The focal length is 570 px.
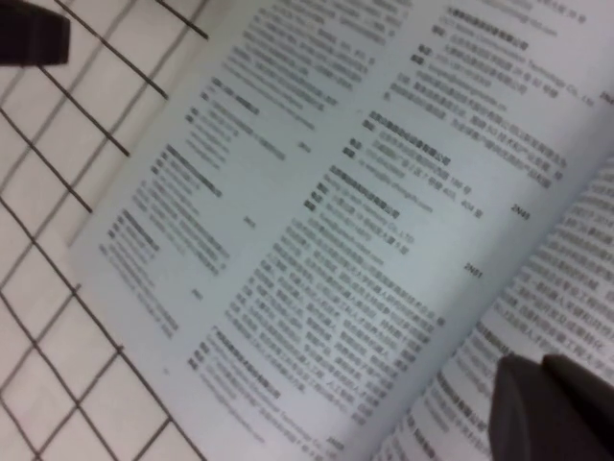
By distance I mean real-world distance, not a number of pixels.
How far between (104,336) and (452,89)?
222 mm

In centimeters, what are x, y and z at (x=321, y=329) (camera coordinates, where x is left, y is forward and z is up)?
(-0.9, 26.3, -3.8)

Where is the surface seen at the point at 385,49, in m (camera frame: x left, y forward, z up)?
(-0.040, 0.277, 0.094)

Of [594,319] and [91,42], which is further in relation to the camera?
[91,42]

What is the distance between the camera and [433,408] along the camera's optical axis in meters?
0.235

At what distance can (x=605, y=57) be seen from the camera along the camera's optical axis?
0.766ft

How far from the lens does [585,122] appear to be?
0.757 ft

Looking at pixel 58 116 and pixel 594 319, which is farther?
pixel 58 116

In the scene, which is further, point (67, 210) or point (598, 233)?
point (67, 210)

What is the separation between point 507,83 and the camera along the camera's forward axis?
24.6 centimetres

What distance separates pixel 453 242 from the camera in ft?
0.799

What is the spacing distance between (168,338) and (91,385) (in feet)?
0.184

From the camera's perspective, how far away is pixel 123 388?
12.19 inches

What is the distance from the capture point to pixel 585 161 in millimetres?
229

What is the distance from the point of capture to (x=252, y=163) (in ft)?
0.969

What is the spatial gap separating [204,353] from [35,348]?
11.8 cm

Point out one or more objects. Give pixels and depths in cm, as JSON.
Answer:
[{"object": "book", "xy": [317, 221], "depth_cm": 27.3}]

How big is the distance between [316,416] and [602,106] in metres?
0.175
